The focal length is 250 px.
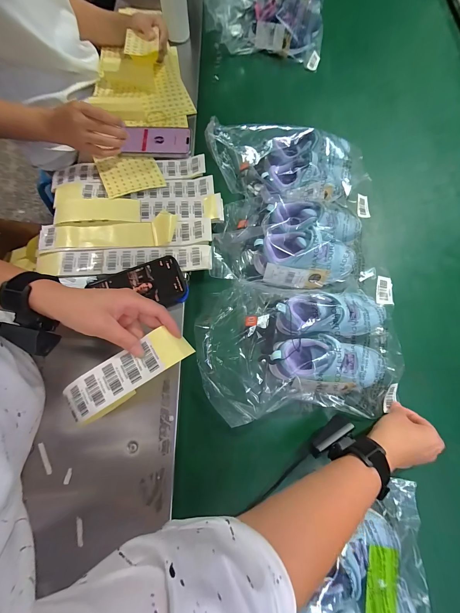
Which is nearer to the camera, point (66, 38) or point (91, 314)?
point (91, 314)

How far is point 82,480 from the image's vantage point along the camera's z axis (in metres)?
0.401

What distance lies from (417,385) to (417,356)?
56 millimetres

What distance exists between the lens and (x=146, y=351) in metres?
0.314

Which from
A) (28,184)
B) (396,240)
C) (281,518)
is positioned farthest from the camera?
(28,184)

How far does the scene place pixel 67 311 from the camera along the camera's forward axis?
0.285 m

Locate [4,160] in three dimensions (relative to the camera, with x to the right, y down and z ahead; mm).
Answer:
(-1161, -750, 1274)

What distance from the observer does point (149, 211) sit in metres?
0.480

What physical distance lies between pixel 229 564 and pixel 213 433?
0.700ft

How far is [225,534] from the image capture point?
226mm

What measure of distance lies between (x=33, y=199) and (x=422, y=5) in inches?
76.13

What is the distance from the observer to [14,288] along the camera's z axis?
0.920 ft

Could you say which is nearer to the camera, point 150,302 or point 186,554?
point 186,554

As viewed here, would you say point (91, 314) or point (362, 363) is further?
point (362, 363)

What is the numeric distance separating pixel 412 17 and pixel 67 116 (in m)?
1.527

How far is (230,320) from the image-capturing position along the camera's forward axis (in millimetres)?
383

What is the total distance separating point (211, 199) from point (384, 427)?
482mm

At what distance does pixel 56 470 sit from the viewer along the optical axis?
0.388 metres

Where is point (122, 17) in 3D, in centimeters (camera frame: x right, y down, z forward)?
(-24.2, -64.9, 55.7)

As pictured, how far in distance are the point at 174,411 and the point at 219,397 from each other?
0.077 metres

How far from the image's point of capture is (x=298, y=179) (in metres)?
0.481

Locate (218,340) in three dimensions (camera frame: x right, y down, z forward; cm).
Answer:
(-1.8, 5.2, 37.6)

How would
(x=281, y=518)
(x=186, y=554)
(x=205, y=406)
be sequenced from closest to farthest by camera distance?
(x=186, y=554), (x=281, y=518), (x=205, y=406)
